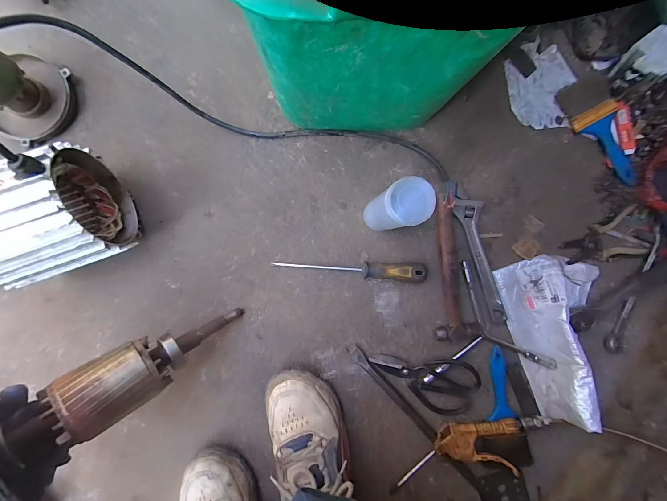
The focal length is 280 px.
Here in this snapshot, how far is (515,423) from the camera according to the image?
454 mm

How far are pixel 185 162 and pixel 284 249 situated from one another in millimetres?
212

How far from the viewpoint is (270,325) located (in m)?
0.47

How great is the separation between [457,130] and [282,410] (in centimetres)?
54.1

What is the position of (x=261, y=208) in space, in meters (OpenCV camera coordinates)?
(-0.119, -0.070, 0.467)

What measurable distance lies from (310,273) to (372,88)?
11.01 inches

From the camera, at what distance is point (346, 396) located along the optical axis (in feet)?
1.55

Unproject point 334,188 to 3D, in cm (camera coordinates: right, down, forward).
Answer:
(0.2, -10.5, 47.5)

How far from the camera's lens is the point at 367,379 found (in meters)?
0.48

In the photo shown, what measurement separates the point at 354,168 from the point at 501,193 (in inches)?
10.32

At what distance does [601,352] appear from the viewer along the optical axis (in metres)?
0.51

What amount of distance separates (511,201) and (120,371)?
62.7 cm

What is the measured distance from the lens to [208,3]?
0.45 metres

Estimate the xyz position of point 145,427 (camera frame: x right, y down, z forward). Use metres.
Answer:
(-0.304, 0.286, 0.455)

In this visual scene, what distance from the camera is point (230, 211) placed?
1.521 feet

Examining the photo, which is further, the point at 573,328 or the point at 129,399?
the point at 573,328

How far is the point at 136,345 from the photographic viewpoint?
0.35 meters

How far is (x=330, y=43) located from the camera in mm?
260

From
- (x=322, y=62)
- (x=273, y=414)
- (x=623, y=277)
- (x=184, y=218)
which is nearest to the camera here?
(x=322, y=62)

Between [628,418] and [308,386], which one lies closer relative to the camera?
[308,386]

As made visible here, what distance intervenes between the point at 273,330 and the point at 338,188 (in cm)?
26.1

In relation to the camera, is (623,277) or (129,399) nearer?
(129,399)

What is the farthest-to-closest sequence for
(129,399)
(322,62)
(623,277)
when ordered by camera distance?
(623,277) → (129,399) → (322,62)
